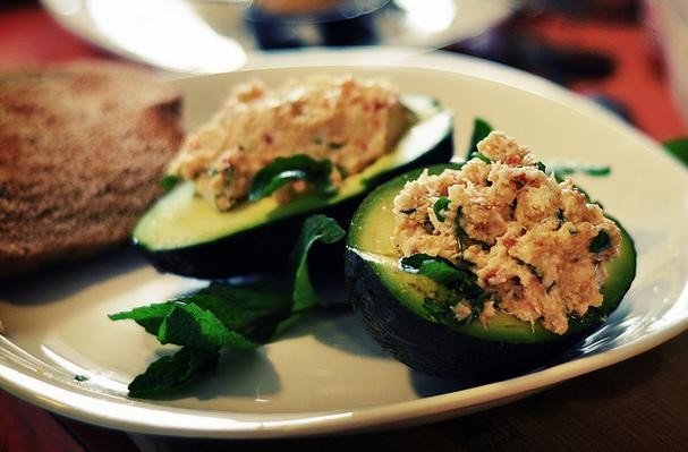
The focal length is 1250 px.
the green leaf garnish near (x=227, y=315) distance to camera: 34.7 centimetres
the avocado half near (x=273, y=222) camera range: 36.1 centimetres
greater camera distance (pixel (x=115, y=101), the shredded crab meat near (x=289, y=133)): Pixel (x=115, y=101)
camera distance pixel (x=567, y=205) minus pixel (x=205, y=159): -6.8 centimetres
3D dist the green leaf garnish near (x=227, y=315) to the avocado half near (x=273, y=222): 3.2 centimetres
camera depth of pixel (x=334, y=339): 35.0 centimetres
